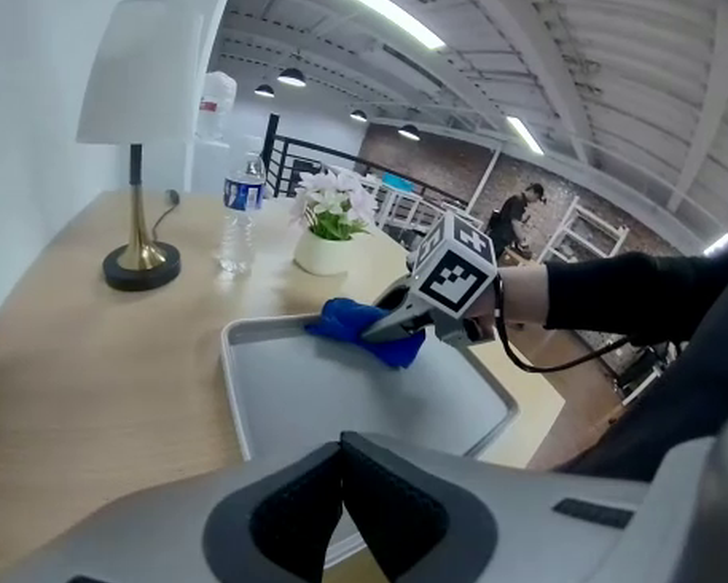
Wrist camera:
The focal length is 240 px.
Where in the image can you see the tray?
(308, 394)
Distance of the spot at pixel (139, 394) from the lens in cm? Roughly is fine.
about 17 centimeters
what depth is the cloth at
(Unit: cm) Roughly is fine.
about 33 centimeters
